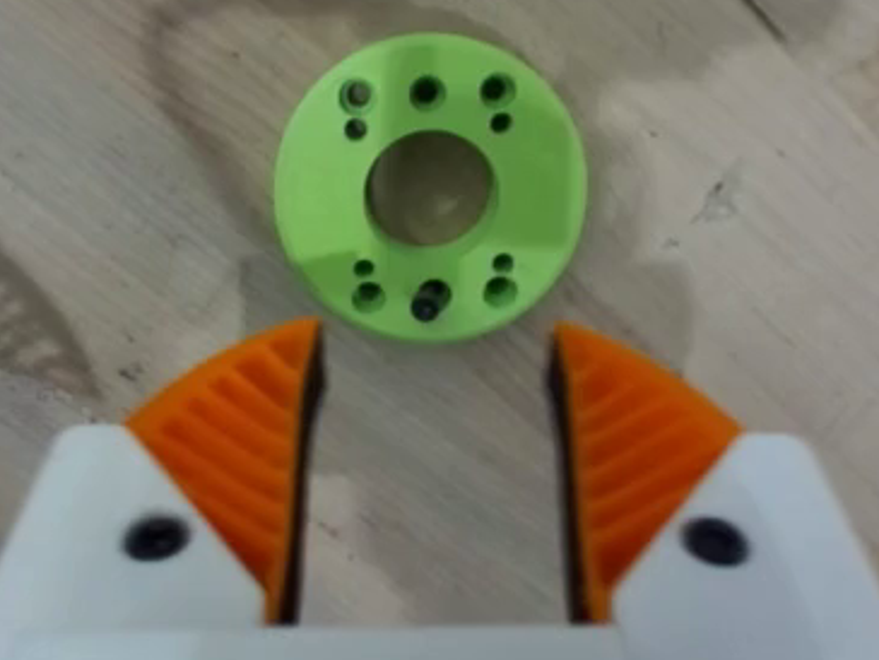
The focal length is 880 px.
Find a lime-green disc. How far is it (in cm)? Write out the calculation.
Location: (439, 85)
Endpoints: (275, 187), (583, 187)
Apparent size = 583 - 275 = 308 px
Real size ≈ 8.6 cm
Distance = focal length × real size / apparent size = 880 × 8.6 / 308 = 24.6 cm
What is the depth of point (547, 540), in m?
0.307
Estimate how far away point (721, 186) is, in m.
0.268
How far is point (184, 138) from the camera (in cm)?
25.9
